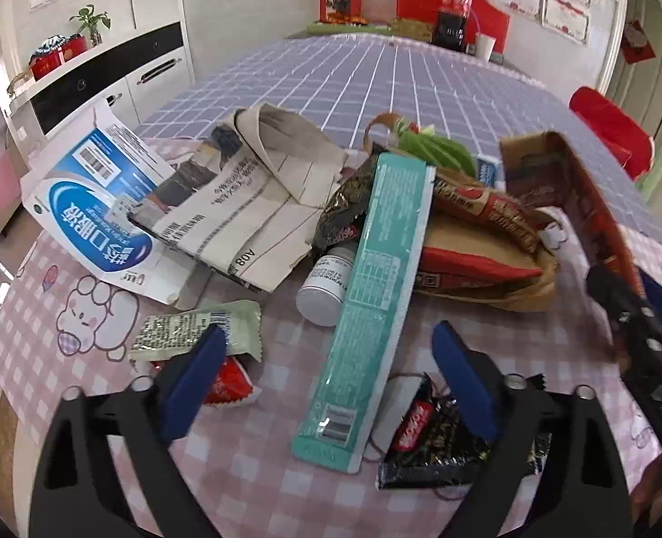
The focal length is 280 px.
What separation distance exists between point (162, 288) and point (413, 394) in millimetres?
144

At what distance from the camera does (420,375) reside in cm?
12.8

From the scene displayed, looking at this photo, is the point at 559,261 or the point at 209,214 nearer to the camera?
the point at 209,214

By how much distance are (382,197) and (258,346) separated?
0.306ft

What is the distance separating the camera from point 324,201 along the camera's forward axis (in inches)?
7.19

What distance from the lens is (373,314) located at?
0.388ft

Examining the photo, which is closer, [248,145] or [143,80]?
[248,145]

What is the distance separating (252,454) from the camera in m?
0.105

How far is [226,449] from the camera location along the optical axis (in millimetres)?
105

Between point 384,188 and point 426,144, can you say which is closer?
point 384,188

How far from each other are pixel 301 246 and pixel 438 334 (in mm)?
83

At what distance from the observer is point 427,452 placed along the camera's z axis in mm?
94

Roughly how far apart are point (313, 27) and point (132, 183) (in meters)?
0.903

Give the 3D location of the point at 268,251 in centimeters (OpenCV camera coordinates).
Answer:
(-3.1, -0.9, 14.0)

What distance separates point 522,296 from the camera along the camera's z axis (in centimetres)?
12.4

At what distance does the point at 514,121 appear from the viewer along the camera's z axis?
0.314 m

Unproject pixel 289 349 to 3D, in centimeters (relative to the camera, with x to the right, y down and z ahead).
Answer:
(-2.1, 4.0, 13.6)

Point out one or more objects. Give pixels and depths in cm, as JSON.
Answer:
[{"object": "brown bag", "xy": [474, 260], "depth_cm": 12.2}, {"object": "blue-white carton", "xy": [95, 205], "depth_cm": 15.4}, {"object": "newspaper", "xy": [246, 210], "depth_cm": 15.7}, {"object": "long teal packet", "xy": [373, 296], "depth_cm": 12.0}, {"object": "red wrapper", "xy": [227, 383], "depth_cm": 10.9}, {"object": "black wrapper", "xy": [433, 442], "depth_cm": 9.6}]
